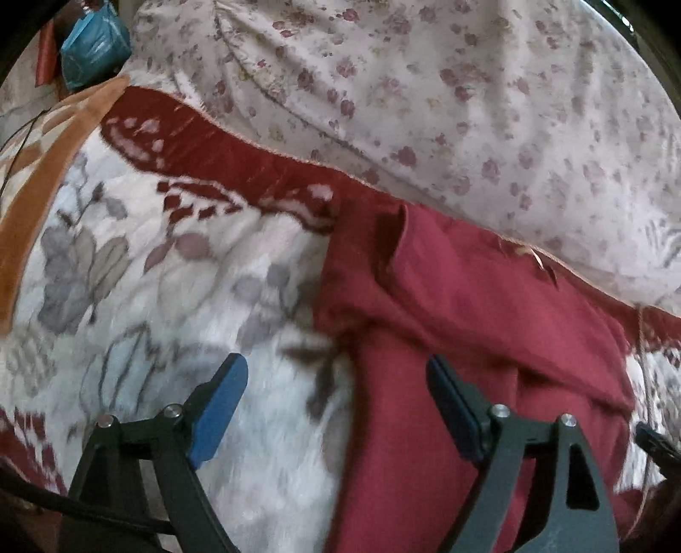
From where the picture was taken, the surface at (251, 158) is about 29.5cm away.
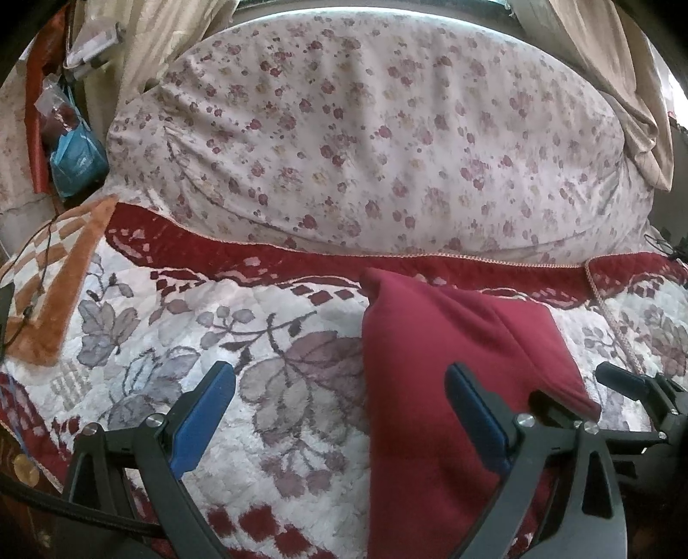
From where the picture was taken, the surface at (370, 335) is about 21.0cm away.
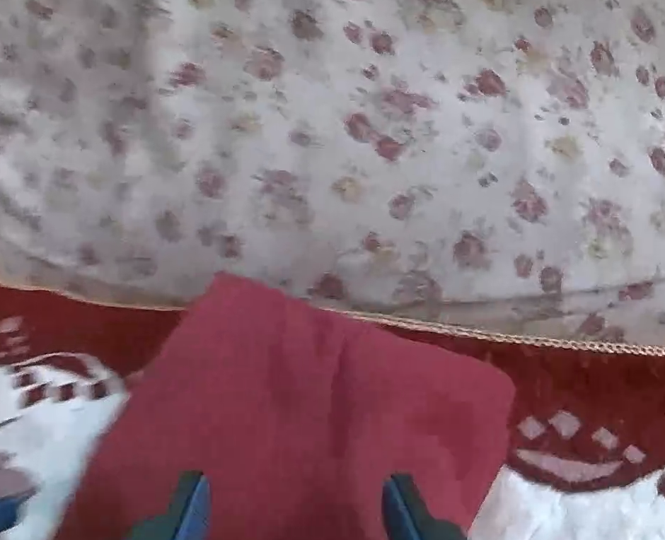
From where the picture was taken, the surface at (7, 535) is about 17.8cm away.
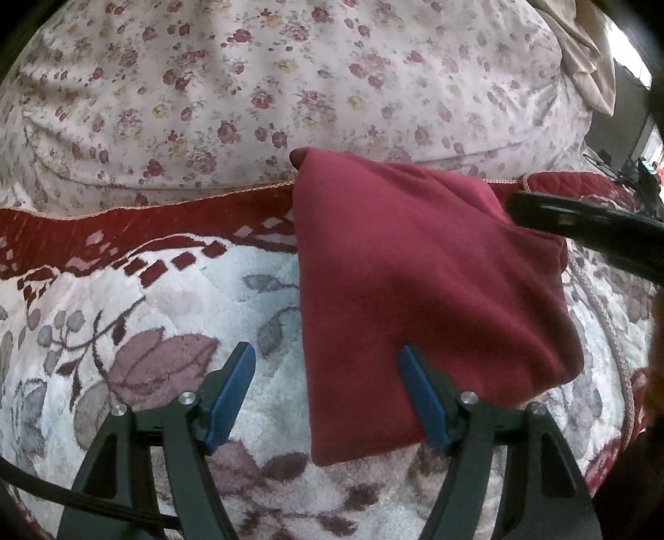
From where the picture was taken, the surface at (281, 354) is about 15.6cm away.
